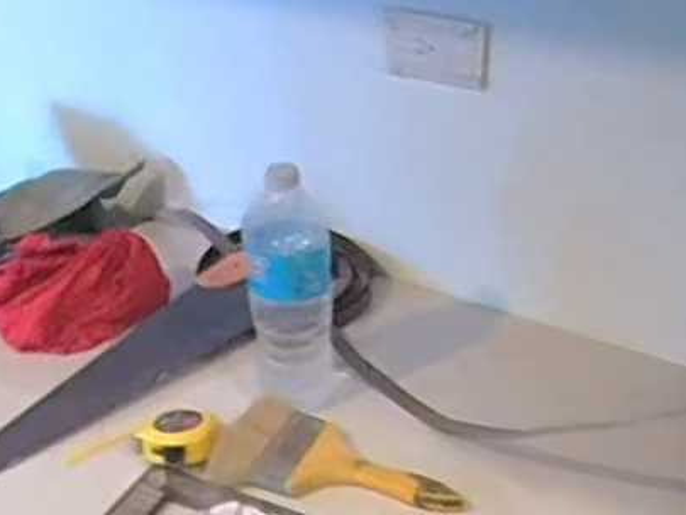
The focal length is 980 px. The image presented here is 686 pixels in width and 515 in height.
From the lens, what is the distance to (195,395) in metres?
1.010

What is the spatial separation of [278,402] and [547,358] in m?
0.315

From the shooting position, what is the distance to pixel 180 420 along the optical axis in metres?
0.914

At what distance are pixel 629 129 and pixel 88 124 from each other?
78.7 cm

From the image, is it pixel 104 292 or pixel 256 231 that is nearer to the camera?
pixel 256 231

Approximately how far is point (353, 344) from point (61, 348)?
1.050 feet

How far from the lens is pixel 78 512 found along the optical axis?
85.2 centimetres

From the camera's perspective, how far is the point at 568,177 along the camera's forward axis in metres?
1.156

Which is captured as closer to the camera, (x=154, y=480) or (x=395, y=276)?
(x=154, y=480)

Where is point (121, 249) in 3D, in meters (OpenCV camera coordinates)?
(-0.252, -0.009, 1.107)

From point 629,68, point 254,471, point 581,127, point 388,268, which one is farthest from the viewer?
point 388,268

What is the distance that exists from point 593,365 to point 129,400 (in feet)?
1.618

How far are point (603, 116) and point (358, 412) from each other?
411mm

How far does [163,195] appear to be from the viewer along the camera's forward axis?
137.6 cm

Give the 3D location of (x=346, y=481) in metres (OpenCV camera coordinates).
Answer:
(0.003, 0.200, 0.870)

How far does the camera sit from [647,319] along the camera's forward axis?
1.252 metres

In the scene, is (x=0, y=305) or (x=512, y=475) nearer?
(x=512, y=475)

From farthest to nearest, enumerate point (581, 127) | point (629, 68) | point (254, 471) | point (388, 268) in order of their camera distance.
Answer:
point (388, 268) > point (581, 127) > point (629, 68) > point (254, 471)

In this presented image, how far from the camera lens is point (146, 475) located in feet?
2.892

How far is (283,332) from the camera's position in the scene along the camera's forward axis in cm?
94.3

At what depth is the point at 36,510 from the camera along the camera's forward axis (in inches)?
33.82

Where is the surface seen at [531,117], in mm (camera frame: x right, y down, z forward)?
(213, -158, 1105)

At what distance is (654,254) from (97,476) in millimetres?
700
